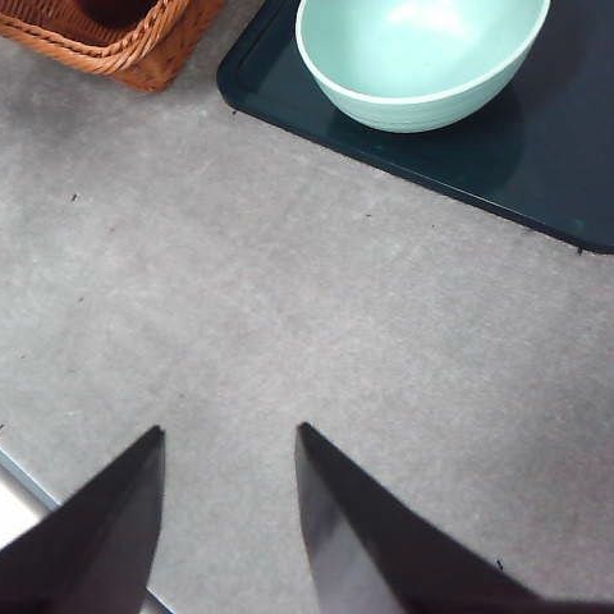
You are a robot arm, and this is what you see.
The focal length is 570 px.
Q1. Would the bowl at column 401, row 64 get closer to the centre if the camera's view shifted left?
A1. No.

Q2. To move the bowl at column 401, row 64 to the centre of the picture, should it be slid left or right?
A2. Left.

